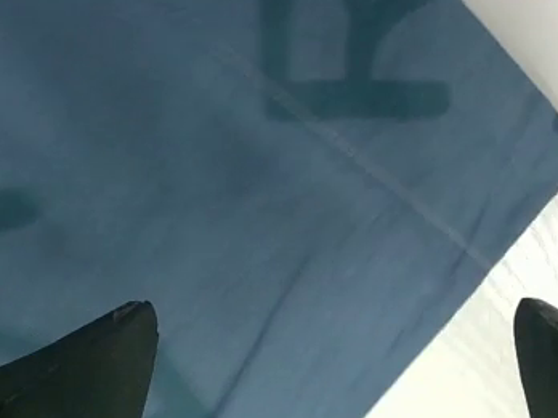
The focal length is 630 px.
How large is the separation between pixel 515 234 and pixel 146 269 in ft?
0.39

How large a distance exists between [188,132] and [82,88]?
0.03 meters

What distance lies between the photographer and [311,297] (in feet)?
0.62

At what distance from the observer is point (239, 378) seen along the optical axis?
195 millimetres

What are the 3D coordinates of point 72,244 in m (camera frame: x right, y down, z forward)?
(-0.052, 0.009, 0.163)

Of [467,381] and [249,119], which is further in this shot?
[467,381]

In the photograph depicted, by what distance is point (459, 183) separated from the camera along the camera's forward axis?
189mm

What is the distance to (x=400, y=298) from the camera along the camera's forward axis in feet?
0.66

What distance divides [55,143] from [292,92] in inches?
2.33

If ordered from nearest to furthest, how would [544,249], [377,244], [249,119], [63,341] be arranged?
1. [63,341]
2. [249,119]
3. [377,244]
4. [544,249]

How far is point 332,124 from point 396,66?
0.02 metres

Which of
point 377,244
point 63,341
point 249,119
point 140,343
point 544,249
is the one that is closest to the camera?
point 63,341

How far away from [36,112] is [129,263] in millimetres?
45

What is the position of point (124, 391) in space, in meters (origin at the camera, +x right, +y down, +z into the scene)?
(-0.031, 0.037, 0.129)

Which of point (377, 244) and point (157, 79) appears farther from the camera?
point (377, 244)

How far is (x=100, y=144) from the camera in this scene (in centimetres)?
15.6

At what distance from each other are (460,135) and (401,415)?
0.11 meters

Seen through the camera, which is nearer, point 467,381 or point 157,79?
point 157,79

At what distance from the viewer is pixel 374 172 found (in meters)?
0.18

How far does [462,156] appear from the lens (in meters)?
0.18

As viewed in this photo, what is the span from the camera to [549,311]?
0.13 m

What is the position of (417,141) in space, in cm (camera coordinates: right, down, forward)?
(4.0, -1.9, 17.9)

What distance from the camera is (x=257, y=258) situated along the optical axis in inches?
7.08
